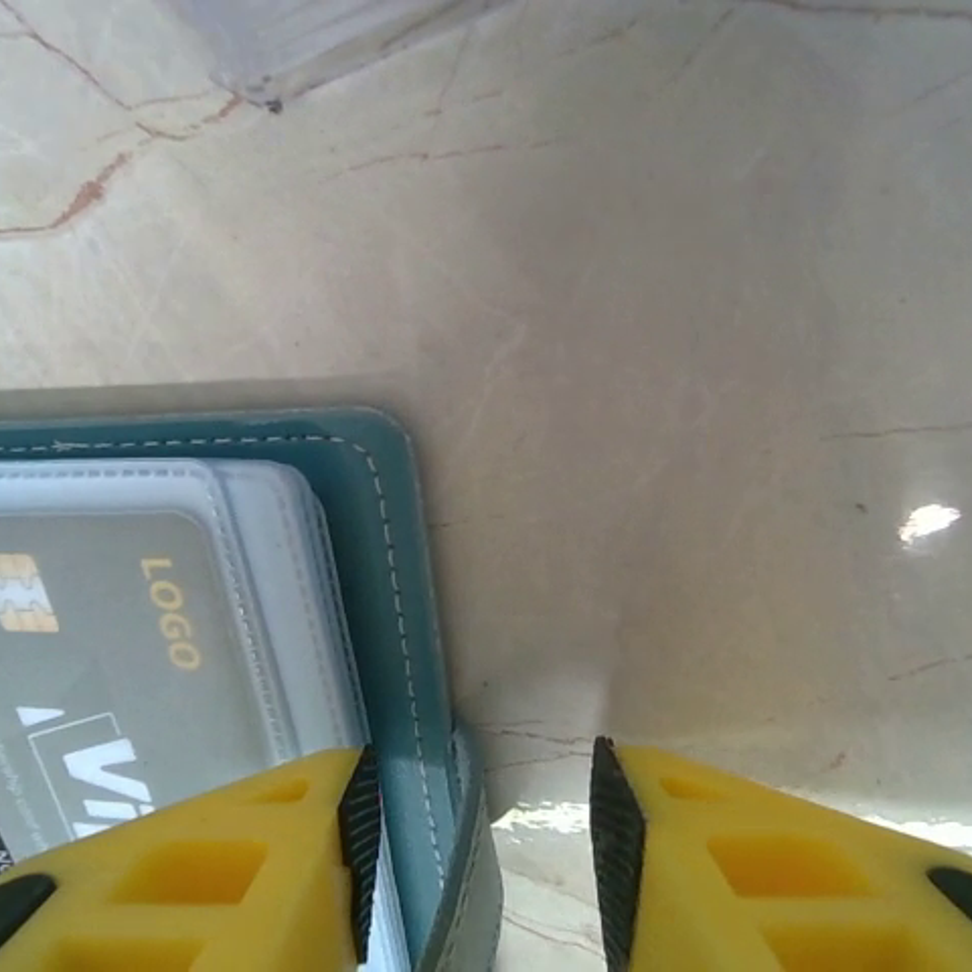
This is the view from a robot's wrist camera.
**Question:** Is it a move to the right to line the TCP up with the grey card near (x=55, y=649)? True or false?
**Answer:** false

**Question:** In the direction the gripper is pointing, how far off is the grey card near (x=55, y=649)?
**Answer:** ~0.012 m

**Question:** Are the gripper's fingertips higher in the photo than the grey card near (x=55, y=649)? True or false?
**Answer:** false

